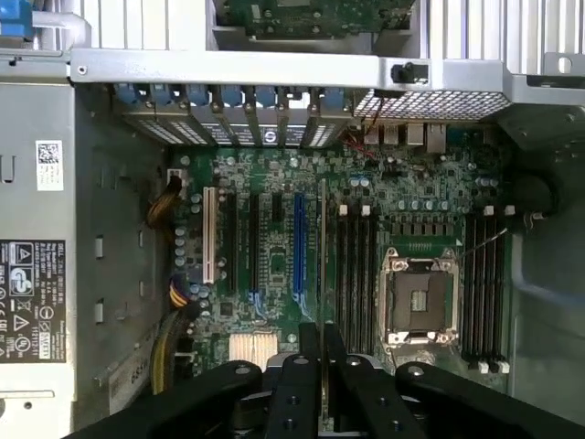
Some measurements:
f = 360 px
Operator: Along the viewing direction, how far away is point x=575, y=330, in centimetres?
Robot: 27.1 cm.
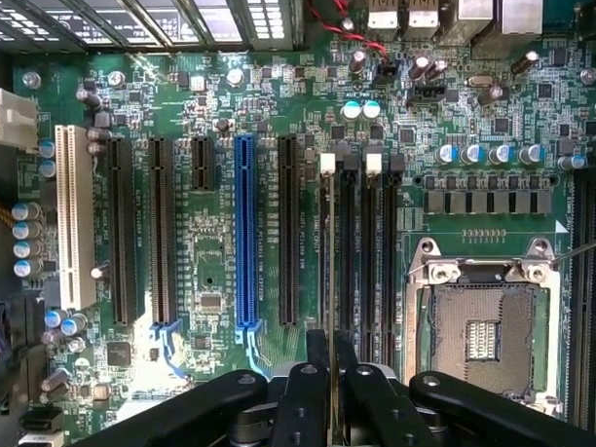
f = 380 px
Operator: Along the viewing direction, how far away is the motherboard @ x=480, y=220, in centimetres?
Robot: 18.5 cm.
